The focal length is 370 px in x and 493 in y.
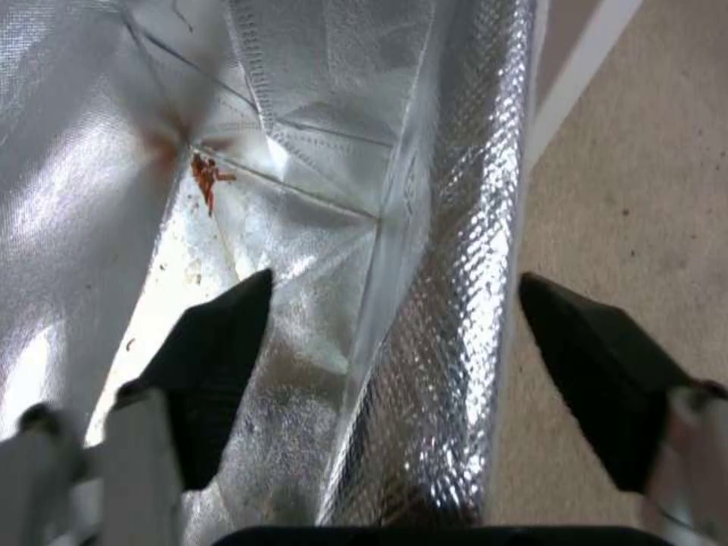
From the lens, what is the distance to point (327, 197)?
33.4cm

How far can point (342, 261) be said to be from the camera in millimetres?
324

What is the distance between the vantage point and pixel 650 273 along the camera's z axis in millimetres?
327

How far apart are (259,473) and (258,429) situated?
2.4cm

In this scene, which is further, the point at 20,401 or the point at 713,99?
the point at 713,99

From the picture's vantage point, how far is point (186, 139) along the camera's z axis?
0.336 m

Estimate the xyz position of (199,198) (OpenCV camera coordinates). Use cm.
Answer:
(-14.6, -5.3, 32.8)

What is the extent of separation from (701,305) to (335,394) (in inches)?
12.77

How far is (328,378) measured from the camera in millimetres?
301

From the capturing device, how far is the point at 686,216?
1.108 feet

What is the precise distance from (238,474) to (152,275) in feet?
0.472

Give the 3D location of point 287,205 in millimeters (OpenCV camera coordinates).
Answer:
(-68, -48, 332)

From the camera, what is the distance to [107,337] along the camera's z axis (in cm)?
29.7

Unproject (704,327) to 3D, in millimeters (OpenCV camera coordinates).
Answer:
(296, 33, 313)

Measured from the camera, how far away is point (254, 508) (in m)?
0.277

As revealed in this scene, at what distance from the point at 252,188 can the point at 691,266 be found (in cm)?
39.9

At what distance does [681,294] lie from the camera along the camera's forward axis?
0.320 meters

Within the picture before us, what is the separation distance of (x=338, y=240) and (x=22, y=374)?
259mm

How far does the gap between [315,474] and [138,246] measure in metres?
0.209
